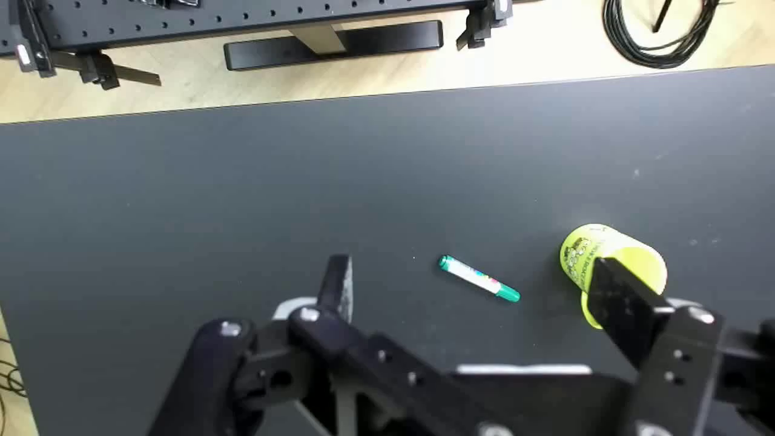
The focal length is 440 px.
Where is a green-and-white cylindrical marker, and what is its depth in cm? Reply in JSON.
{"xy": [450, 264], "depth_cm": 58.4}
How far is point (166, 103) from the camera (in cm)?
134.3
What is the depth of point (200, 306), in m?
0.61
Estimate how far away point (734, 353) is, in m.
0.11
